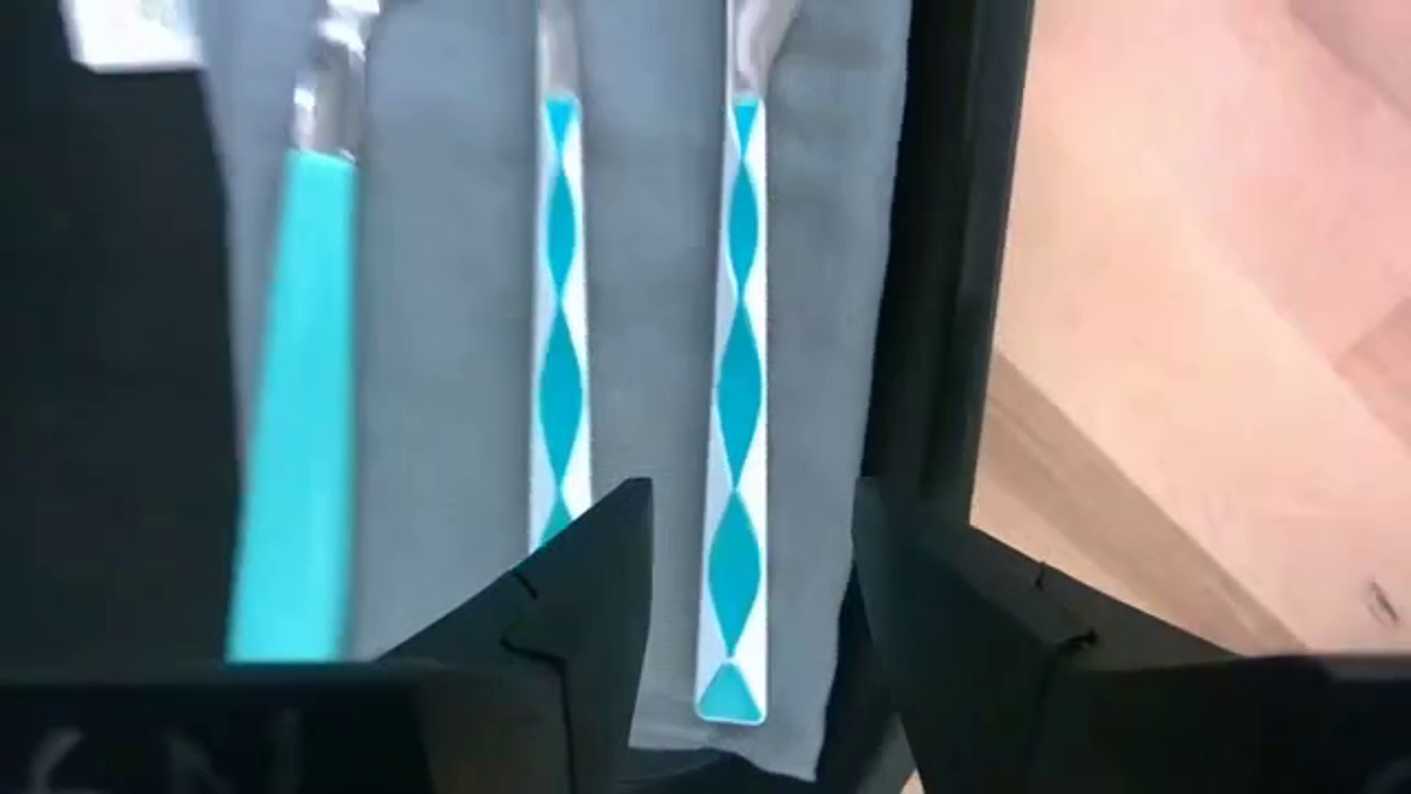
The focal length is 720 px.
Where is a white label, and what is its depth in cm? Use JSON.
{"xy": [128, 34], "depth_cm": 13.6}
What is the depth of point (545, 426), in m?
0.142
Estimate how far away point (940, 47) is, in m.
0.123
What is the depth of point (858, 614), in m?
0.154
